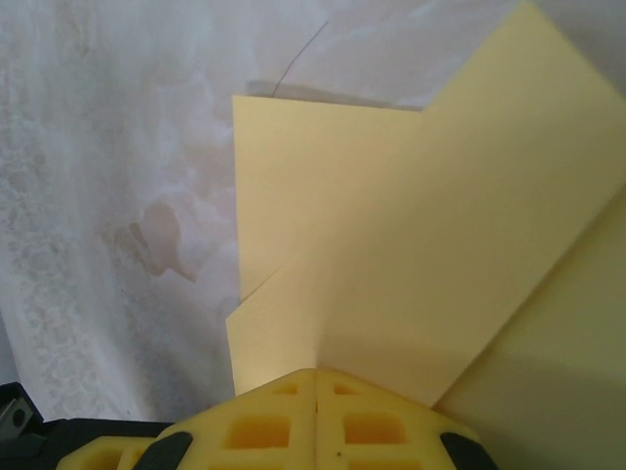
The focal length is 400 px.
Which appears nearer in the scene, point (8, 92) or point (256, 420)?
point (256, 420)

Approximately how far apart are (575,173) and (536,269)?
0.55 inches

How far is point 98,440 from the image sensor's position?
121 mm

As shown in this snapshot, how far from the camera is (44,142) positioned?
207mm

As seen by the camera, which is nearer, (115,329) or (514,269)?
(514,269)

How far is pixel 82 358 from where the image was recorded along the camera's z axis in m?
0.253

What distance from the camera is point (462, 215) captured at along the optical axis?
6.1 centimetres

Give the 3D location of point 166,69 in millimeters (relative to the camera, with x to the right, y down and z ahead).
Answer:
(-41, -46, 111)

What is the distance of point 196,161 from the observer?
111 mm

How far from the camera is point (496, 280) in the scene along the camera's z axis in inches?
2.36

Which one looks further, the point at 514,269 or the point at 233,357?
the point at 233,357

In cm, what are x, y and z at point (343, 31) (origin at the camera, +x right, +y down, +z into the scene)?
(0.5, -3.6, 7.0)

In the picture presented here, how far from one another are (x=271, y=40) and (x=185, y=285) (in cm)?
8.3

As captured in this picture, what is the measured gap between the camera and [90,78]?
0.148m

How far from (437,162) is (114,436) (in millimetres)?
128

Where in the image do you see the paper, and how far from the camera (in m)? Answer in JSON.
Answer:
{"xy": [397, 255], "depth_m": 0.071}

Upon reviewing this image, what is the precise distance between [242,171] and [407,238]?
4.6cm

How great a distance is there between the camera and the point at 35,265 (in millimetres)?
290
